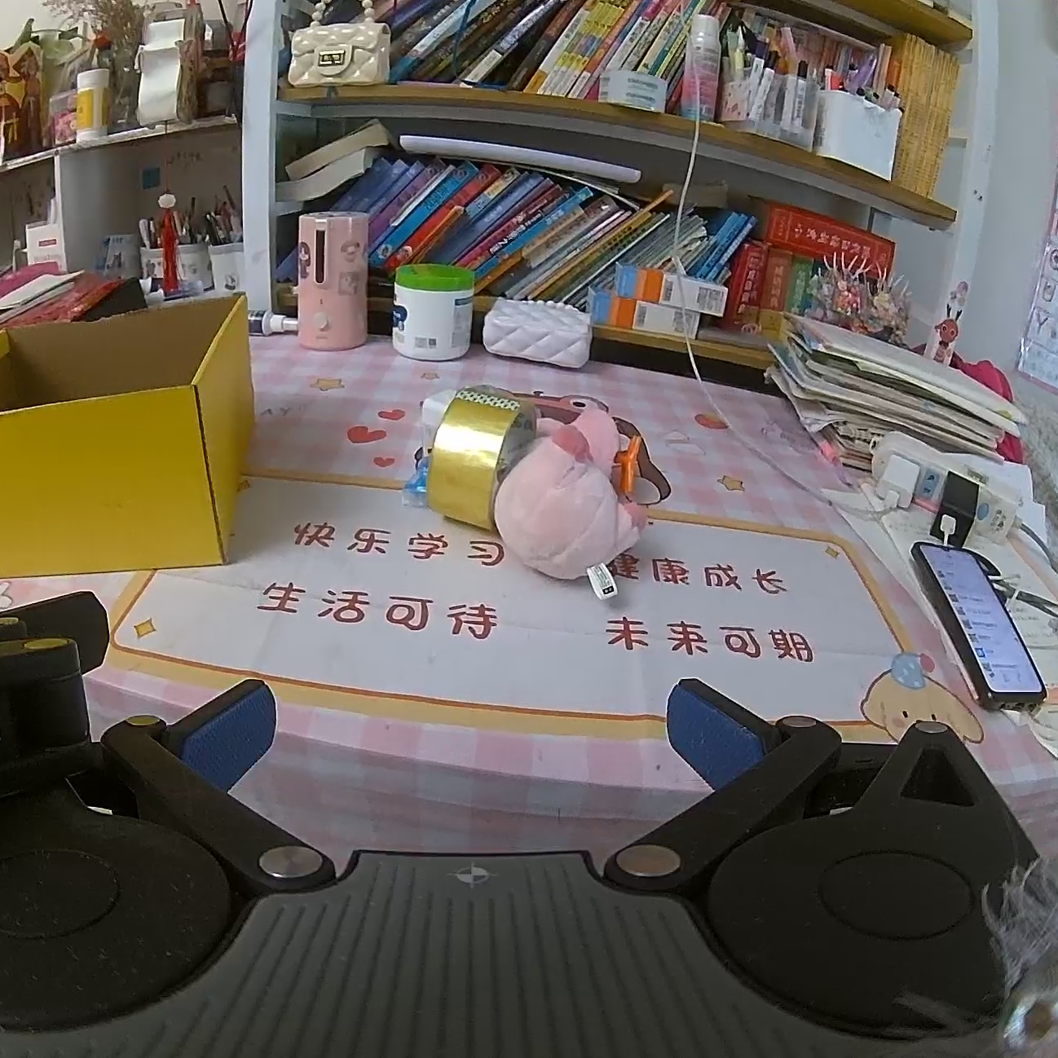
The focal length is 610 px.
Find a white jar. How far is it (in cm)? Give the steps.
Position in the image: (434, 313)
Endpoints: (392, 310), (472, 315)
Size in pixels = sqrt((472 - 392)^2 + (315 - 310)^2) = 80 px
Actual size ≈ 9.4 cm
Depth = focal length * actual size / size in pixels = 610 * 9.4 / 80 = 71.7 cm
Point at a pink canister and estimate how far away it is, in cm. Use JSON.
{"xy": [332, 280], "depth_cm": 66.3}
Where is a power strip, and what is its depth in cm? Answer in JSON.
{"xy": [939, 480], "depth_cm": 48.4}
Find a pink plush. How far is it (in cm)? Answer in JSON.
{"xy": [560, 517], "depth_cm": 34.5}
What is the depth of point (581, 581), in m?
0.387
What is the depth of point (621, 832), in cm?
26.6
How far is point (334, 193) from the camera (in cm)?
75.8
